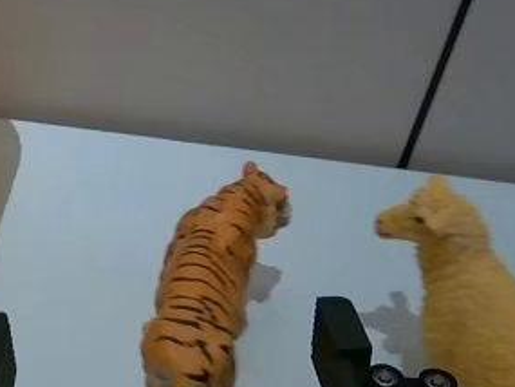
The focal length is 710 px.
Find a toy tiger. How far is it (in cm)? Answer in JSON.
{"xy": [208, 286], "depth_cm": 19.9}
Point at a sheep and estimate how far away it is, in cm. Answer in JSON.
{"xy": [510, 364], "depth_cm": 17.4}
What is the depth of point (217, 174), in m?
0.323
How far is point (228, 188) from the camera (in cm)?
23.5
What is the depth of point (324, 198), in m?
0.320
